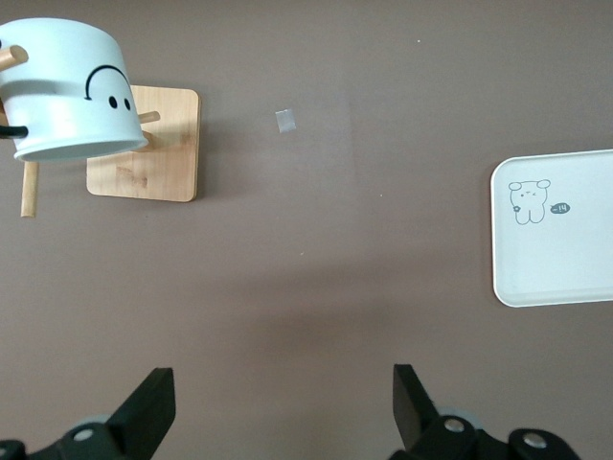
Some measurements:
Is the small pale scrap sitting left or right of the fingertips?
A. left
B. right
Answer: A
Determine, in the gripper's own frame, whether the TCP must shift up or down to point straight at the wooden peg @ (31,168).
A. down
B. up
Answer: B
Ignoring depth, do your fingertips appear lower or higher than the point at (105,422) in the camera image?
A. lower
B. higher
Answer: B
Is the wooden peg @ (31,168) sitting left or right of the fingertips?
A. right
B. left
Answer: B
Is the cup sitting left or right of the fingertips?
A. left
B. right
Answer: A
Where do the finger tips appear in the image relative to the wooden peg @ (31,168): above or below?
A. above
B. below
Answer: B
